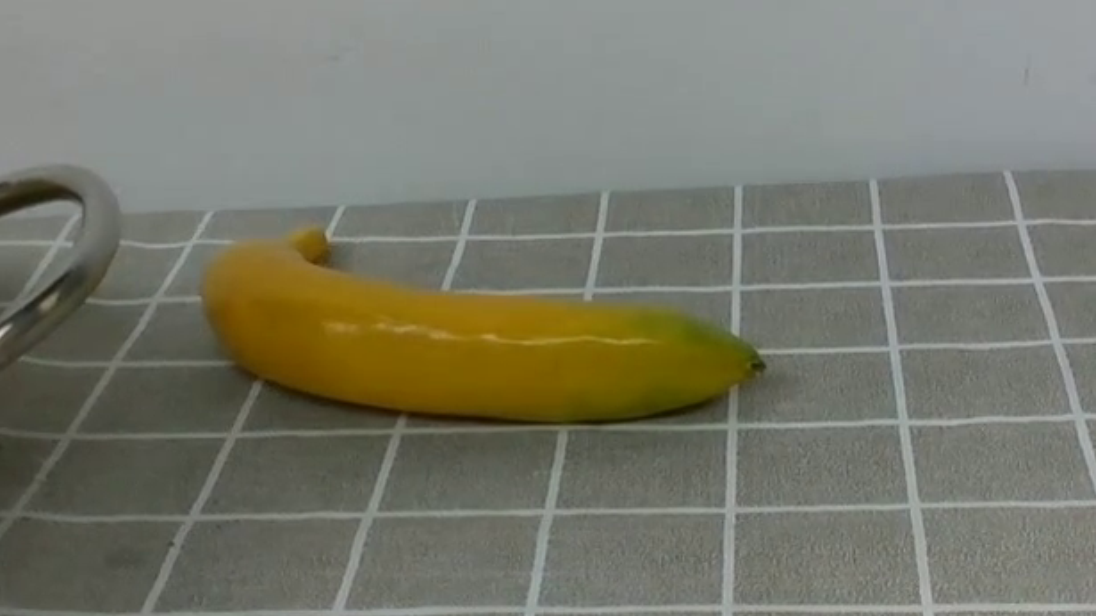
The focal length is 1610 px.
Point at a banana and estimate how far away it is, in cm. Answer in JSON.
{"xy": [371, 342], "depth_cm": 45.5}
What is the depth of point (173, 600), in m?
0.400
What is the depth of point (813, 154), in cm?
58.7
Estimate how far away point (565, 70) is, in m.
0.571
